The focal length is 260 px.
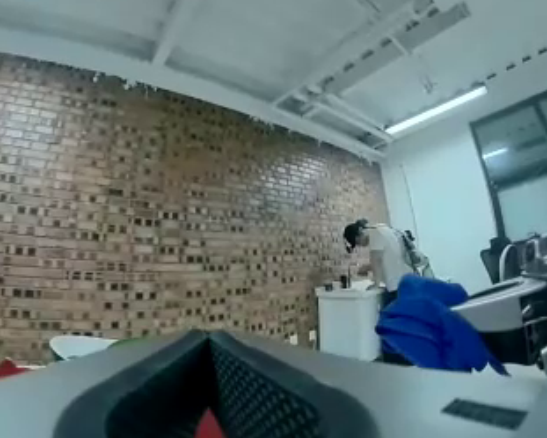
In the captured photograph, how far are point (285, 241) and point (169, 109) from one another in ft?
6.131

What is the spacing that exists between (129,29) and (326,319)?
12.670 ft

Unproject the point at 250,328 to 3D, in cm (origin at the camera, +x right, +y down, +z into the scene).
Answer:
(-19.1, 104.6, 250.2)

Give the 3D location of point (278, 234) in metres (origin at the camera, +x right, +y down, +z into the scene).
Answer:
(0.060, 0.173, 2.968)

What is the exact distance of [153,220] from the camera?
2033 mm

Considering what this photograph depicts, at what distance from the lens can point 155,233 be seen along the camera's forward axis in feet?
6.654

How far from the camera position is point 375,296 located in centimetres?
301.4

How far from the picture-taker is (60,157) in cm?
158.6

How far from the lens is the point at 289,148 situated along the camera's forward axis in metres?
3.393

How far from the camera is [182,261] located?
2143mm

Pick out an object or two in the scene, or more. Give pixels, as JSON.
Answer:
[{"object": "cloth", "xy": [437, 322]}]

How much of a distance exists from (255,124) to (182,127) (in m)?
1.000

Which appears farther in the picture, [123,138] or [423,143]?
[423,143]

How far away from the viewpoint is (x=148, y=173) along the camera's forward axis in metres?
2.067

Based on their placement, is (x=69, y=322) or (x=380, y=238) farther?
(x=380, y=238)

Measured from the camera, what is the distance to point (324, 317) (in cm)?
317.4

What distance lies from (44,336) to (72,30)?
284.0 centimetres
